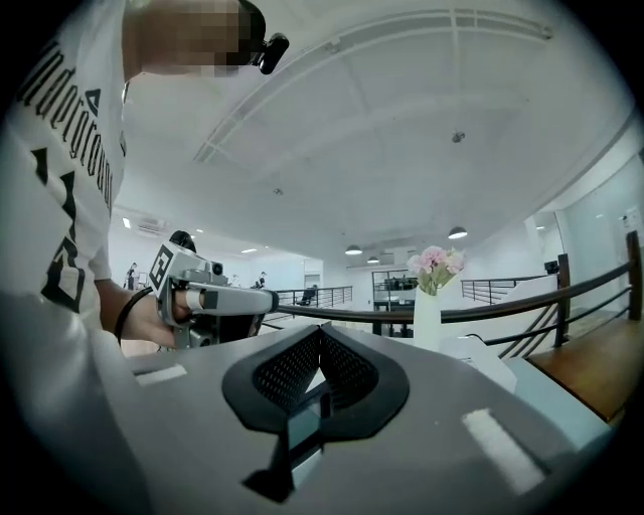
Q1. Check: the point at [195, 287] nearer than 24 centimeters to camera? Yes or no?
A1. Yes

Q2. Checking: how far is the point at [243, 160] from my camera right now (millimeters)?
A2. Roughly 2532 millimeters from the viewpoint.

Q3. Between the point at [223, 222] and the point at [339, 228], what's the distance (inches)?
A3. About 152.6 inches, straight-line.

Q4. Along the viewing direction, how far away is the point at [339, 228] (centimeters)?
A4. About 561.8 centimeters.

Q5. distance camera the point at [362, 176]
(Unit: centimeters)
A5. Close to 323.2 centimeters.

